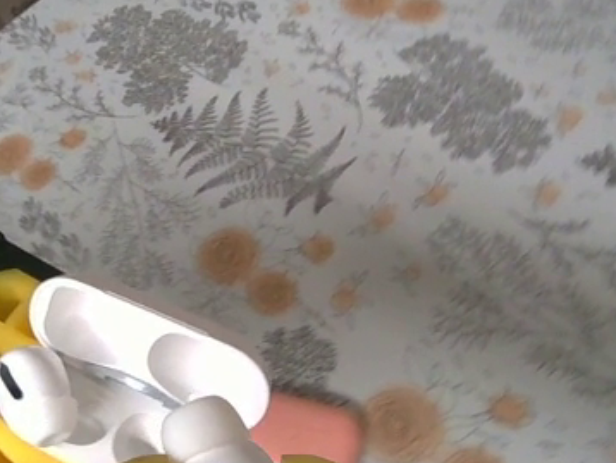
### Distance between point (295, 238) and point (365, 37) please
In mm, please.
178

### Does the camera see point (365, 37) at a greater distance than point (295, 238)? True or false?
True.

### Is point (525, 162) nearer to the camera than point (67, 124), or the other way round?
point (525, 162)

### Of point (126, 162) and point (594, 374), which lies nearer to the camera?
point (594, 374)

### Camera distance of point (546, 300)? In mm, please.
377

